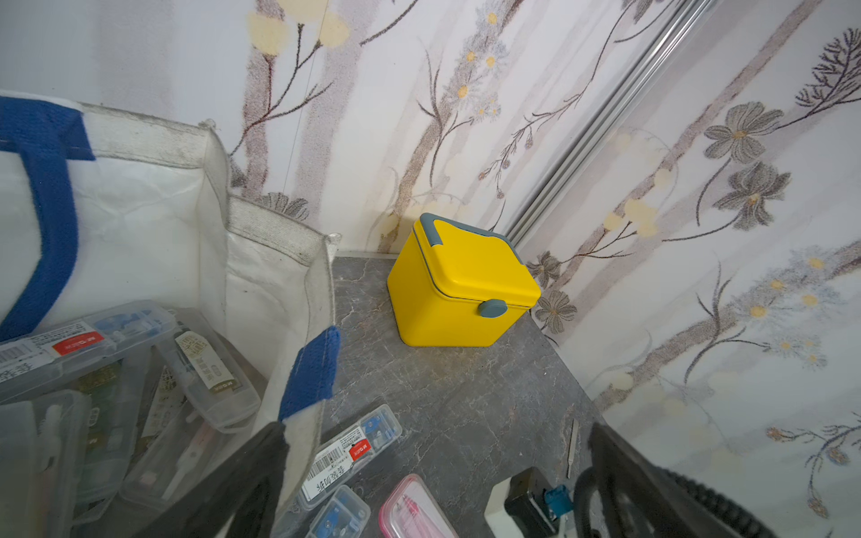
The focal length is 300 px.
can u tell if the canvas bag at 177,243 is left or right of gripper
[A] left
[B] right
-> A
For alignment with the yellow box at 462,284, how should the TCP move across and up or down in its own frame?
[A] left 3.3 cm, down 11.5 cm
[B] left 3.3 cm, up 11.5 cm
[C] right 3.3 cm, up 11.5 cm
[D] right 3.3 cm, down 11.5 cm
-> D
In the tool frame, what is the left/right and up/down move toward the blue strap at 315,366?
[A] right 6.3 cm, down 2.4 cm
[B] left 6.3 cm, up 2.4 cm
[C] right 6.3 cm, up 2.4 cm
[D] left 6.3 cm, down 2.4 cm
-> D
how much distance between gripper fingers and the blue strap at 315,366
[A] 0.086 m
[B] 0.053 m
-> A
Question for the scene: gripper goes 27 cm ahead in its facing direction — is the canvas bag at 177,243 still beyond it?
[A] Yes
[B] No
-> B
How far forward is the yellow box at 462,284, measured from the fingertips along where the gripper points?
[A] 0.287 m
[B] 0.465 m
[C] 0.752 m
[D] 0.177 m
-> A
